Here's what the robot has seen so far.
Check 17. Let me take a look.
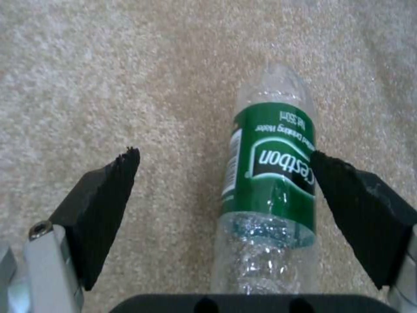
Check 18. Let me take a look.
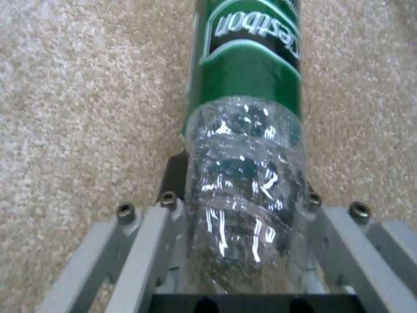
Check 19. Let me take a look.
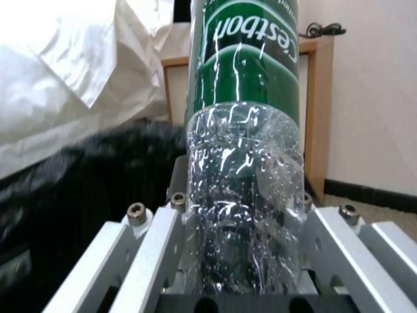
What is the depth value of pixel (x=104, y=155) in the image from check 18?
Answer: 0.123 m
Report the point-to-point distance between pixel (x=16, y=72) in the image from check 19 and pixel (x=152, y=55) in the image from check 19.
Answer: 0.264 m
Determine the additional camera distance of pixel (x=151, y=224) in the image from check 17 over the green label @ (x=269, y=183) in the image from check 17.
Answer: 0.040 m
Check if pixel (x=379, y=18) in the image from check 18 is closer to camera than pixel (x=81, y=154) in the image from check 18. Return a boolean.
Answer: false
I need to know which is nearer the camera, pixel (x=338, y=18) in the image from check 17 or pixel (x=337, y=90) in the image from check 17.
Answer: pixel (x=337, y=90) in the image from check 17
